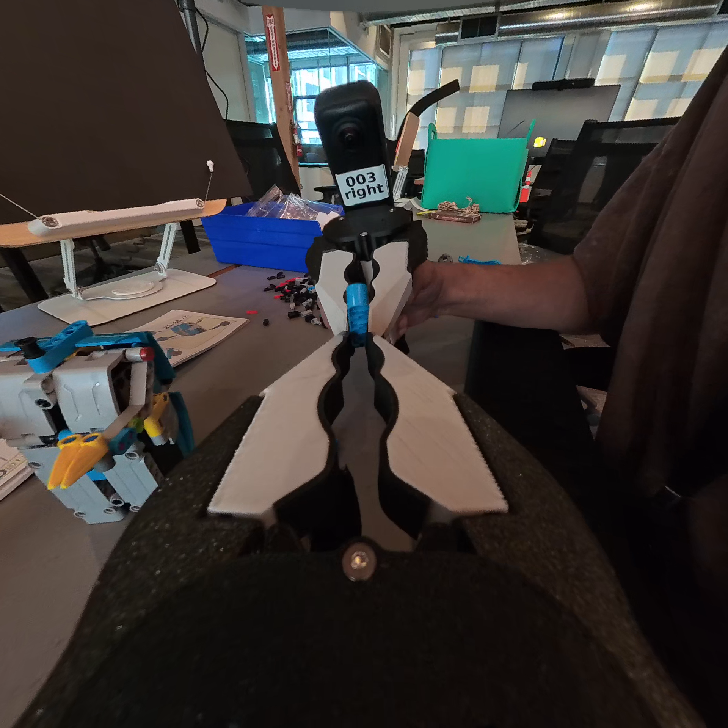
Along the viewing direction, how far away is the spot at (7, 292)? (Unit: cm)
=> The spot at (7, 292) sits 218.1 cm from the camera.
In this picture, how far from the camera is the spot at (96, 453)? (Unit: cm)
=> In this image, the depth of the spot at (96, 453) is roughly 12.6 cm.
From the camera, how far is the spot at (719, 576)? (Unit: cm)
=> The range from the camera to the spot at (719, 576) is 15.9 cm.
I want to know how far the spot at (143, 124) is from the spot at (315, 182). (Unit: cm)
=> The distance from the spot at (143, 124) to the spot at (315, 182) is 522.9 cm.
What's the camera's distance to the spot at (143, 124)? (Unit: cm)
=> Measured from the camera, the spot at (143, 124) is 43.3 cm away.
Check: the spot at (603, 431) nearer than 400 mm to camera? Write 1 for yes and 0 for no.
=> 1
